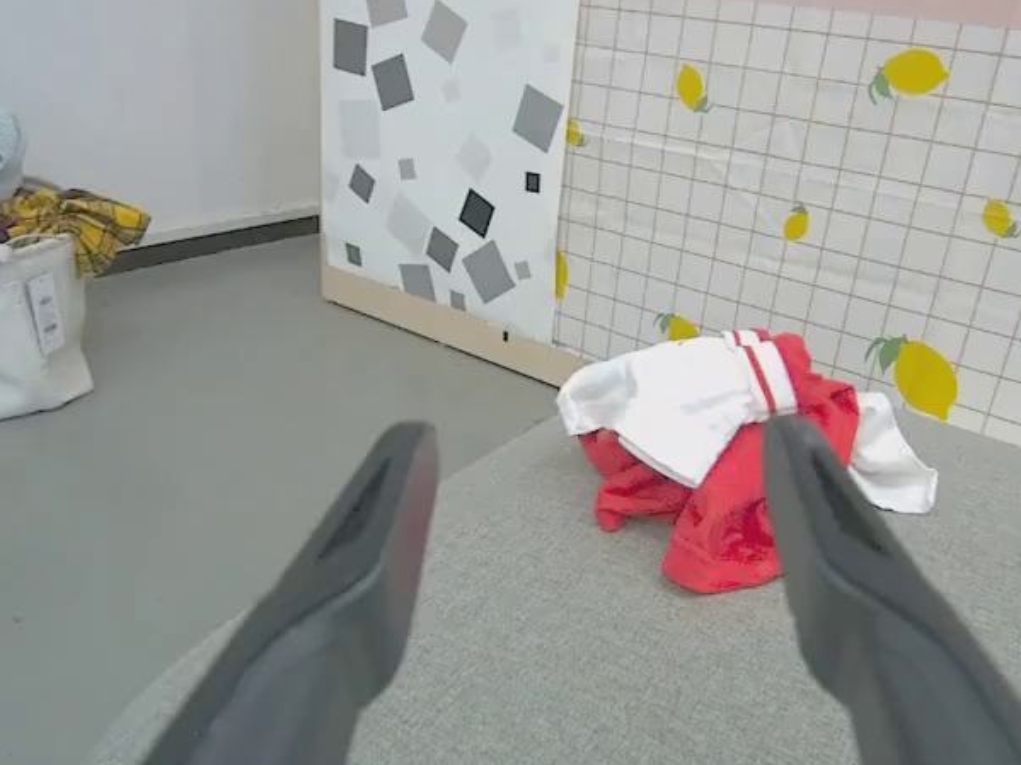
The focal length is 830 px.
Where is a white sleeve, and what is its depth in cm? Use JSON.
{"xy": [892, 477], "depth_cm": 44.2}
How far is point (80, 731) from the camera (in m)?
0.73
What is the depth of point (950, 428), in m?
0.56
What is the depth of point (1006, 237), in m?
0.95
